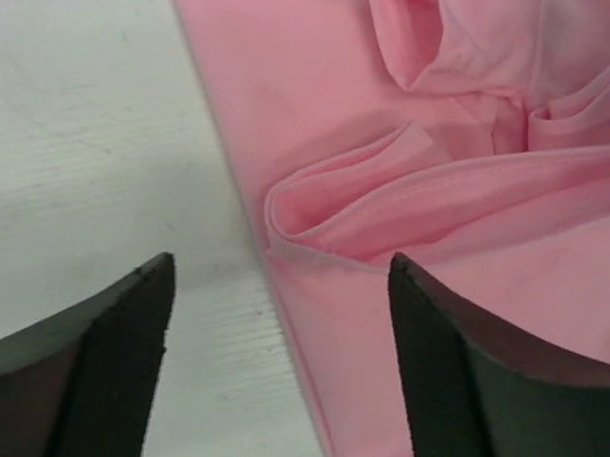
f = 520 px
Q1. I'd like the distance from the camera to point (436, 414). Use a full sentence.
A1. The estimated depth of point (436, 414) from the camera is 0.098 m.

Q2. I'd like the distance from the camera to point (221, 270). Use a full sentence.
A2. The estimated depth of point (221, 270) from the camera is 0.225 m.

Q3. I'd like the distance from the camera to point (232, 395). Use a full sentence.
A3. The estimated depth of point (232, 395) from the camera is 0.230 m.

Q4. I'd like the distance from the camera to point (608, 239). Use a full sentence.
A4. The estimated depth of point (608, 239) from the camera is 0.251 m.

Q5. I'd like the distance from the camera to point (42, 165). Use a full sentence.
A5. The estimated depth of point (42, 165) from the camera is 0.207 m.

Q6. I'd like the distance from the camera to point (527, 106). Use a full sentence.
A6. The estimated depth of point (527, 106) from the camera is 0.227 m.

